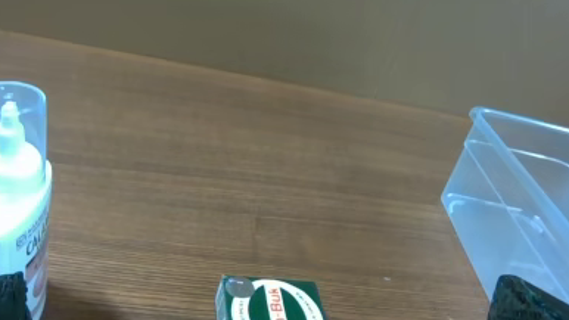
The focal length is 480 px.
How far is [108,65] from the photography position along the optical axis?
1.776ft

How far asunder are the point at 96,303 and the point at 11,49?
1.193 feet

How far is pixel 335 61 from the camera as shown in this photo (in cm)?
62.4

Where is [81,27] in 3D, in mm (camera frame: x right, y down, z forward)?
(-245, -160, 557)

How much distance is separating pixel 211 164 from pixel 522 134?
0.292 m

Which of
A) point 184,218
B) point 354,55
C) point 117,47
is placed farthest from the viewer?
point 354,55

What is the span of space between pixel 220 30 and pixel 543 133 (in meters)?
0.371

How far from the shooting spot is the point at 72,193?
355 millimetres

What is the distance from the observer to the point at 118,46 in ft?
1.893

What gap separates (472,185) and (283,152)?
17.9 cm

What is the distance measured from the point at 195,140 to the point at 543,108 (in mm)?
528

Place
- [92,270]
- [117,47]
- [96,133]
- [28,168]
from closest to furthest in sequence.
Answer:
1. [28,168]
2. [92,270]
3. [96,133]
4. [117,47]

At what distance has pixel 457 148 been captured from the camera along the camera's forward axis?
0.607 metres

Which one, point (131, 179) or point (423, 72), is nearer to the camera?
point (131, 179)

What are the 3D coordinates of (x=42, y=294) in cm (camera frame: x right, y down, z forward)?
(-12.7, 7.0, 24.8)

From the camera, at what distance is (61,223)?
32.9 centimetres

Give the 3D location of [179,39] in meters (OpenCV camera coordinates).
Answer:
(-0.131, -0.150, 0.581)

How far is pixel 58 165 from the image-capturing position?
14.79 inches

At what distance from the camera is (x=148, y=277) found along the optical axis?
312 millimetres

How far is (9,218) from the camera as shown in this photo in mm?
193

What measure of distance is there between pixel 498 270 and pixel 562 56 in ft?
1.365

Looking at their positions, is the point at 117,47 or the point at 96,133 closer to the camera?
the point at 96,133

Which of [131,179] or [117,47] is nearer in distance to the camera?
[131,179]
